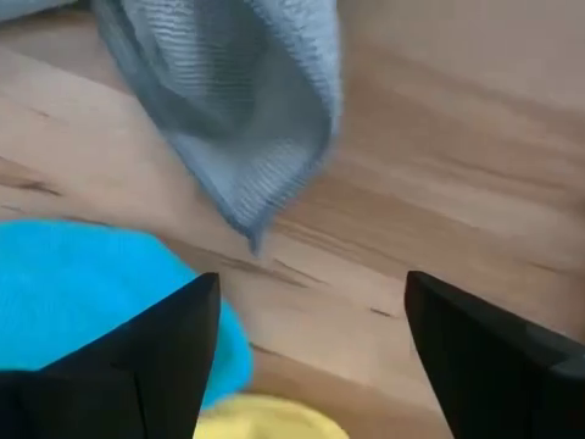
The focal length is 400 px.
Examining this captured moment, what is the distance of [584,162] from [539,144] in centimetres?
1.8

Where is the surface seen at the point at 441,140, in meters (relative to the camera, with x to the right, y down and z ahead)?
(0.056, -0.030, 0.151)

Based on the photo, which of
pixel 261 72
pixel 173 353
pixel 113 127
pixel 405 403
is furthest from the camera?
pixel 405 403

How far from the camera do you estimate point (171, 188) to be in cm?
16.4

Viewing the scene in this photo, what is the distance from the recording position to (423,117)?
14.9 centimetres

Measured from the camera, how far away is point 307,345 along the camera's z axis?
18.0cm

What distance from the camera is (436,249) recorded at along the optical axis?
6.41 inches

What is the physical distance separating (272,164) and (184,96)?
0.041 meters

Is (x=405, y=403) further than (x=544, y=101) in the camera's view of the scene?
Yes

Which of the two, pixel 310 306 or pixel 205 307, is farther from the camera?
pixel 310 306

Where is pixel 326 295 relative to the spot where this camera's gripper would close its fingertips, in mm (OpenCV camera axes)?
(8, 14, 64)

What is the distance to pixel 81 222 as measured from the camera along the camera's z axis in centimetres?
17.0

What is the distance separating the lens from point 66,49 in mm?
150

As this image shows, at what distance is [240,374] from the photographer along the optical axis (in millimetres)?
167

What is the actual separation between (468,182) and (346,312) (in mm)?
74

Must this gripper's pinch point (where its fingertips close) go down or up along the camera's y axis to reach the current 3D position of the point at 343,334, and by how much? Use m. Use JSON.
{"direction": "down", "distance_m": 0.033}

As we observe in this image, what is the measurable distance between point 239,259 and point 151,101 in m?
0.072

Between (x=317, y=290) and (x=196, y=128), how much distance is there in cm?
8.4

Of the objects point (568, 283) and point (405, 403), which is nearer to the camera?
point (568, 283)

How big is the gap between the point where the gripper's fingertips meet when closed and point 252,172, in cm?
5.2

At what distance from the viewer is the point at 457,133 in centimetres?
15.0

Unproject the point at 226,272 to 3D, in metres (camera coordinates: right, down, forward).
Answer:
(-0.029, 0.023, 0.173)

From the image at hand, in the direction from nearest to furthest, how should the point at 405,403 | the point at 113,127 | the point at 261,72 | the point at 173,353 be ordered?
the point at 173,353 → the point at 261,72 → the point at 113,127 → the point at 405,403

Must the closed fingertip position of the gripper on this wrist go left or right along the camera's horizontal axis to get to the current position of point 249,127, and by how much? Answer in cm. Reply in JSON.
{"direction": "left", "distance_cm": 2.3}

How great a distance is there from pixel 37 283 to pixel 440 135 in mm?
172

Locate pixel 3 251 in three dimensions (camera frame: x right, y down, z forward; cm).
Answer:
(-12.1, 1.3, 15.9)

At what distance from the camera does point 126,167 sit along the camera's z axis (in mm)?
162
